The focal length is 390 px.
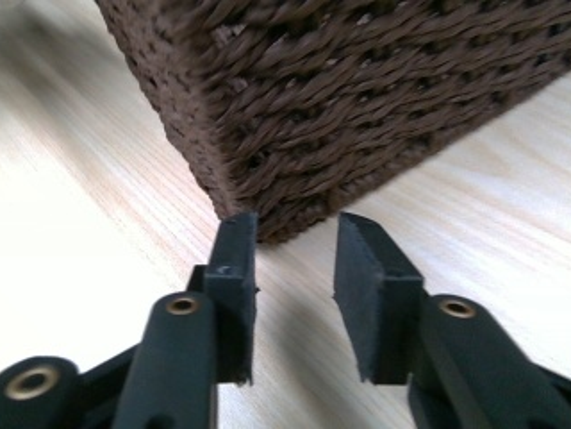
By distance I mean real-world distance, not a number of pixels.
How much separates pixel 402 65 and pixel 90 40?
18.3cm

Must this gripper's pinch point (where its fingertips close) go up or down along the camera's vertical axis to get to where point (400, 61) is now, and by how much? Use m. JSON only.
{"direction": "up", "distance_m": 0.049}

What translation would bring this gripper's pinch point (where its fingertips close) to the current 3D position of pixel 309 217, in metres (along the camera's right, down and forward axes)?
(0.007, -0.006, 0.022)

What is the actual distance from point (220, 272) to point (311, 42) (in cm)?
5.7

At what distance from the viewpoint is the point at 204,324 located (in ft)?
0.196

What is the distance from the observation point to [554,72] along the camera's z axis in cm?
16.3

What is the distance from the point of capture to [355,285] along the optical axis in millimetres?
82

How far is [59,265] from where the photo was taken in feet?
0.447

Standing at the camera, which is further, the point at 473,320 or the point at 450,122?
the point at 450,122

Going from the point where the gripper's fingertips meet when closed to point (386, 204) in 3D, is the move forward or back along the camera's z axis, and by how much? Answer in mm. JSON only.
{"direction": "forward", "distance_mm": 30}

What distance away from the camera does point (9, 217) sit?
149mm

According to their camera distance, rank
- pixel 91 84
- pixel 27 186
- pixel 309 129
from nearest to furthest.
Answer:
pixel 309 129
pixel 27 186
pixel 91 84

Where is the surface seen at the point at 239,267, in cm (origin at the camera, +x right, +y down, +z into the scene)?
(-0.8, 1.0, 7.0)

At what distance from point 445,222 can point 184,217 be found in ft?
0.305

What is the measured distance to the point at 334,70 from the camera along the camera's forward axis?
9.9 cm

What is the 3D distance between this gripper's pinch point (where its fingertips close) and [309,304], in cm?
2.6

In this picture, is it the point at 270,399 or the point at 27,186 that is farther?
the point at 27,186

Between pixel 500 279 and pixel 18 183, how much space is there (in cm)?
18.8

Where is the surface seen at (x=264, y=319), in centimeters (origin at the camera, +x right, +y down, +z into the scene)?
(-0.7, 3.3, 12.3)

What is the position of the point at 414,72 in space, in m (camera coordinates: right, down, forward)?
(0.038, -0.042, 0.117)

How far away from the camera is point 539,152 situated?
0.493 feet

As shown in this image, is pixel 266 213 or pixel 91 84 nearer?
pixel 266 213

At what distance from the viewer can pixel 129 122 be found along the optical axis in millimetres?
173

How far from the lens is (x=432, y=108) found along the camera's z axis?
0.441 feet

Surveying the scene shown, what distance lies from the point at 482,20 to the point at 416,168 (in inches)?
2.05

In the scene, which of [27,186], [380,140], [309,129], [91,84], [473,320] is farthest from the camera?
[91,84]

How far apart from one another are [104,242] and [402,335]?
112 millimetres
